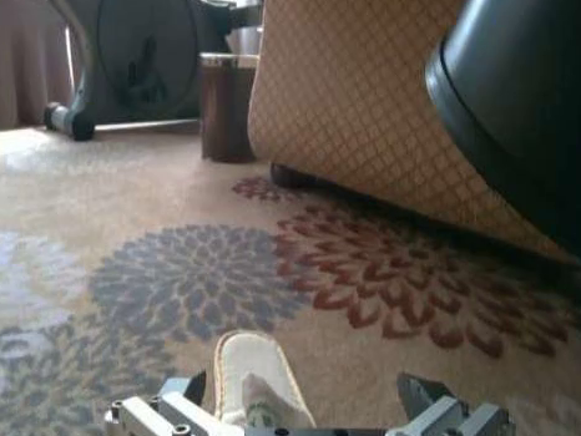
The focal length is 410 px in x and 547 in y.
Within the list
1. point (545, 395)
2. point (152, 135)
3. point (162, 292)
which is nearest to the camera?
point (545, 395)

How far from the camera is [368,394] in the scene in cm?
43.1

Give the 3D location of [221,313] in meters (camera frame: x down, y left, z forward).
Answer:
(0.099, 0.097, 0.552)

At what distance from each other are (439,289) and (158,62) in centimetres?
152.9

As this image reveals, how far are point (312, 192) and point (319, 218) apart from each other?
0.18 metres

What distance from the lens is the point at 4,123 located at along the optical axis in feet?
5.41

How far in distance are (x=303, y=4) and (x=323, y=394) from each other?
0.75 m

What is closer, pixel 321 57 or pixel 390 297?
pixel 390 297

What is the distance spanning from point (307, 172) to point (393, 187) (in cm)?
25.6

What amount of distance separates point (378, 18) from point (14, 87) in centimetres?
158.1

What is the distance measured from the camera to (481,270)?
2.344 ft

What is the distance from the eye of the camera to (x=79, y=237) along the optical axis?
0.75 meters

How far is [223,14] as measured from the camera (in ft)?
6.51

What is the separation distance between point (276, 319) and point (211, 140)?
33.78 inches

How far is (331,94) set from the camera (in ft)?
3.00

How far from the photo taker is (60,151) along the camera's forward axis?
4.369 feet

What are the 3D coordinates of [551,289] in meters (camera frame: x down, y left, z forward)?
(0.090, -0.433, 0.669)

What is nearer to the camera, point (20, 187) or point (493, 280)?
point (493, 280)

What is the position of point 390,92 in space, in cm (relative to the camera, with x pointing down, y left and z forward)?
(-18.6, -19.8, 81.2)

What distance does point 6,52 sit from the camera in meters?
1.65

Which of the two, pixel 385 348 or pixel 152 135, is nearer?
pixel 385 348

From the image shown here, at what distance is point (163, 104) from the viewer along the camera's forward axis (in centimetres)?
182.2

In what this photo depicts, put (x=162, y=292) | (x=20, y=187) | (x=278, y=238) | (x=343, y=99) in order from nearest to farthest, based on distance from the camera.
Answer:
(x=162, y=292) < (x=278, y=238) < (x=343, y=99) < (x=20, y=187)
